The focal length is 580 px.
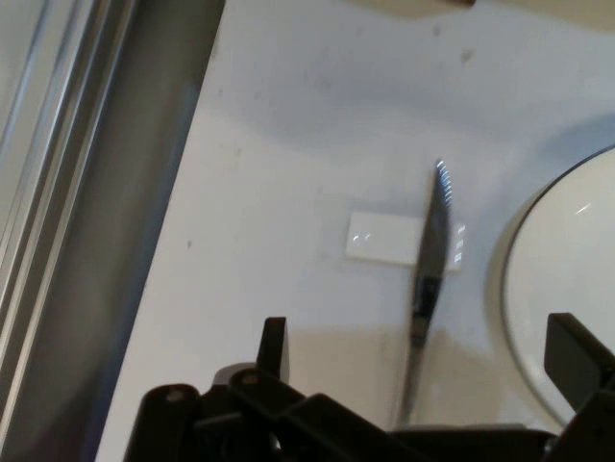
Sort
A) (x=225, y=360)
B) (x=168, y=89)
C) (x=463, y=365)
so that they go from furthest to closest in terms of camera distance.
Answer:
(x=168, y=89) → (x=225, y=360) → (x=463, y=365)

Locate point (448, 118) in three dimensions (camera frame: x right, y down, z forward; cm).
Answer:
(9.2, -7.3, 38.2)

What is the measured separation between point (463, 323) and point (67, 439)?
31.1 centimetres

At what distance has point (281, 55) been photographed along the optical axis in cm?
42.1

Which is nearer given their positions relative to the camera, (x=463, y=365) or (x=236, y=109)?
(x=463, y=365)

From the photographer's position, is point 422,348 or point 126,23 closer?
point 422,348

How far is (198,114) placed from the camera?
43.5cm

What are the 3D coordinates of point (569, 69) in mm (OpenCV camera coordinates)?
(161, -99, 363)

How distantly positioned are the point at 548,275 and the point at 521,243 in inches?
1.06

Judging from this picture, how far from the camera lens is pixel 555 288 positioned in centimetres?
34.0

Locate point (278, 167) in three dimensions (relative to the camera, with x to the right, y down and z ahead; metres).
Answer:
(-0.021, -0.044, 0.413)

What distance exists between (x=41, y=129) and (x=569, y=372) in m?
0.427

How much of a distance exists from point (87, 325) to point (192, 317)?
0.098m

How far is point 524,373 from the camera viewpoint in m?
0.340

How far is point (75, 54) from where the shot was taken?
18.01 inches

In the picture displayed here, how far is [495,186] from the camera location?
0.369 meters

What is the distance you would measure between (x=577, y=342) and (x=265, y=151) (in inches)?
11.78

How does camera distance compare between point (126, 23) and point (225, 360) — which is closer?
point (225, 360)

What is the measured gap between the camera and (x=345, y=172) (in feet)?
1.307

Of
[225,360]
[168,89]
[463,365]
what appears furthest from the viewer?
[168,89]

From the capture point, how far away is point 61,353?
18.08 inches

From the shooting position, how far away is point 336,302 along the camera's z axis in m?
0.390

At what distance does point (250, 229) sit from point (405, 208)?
11.1cm
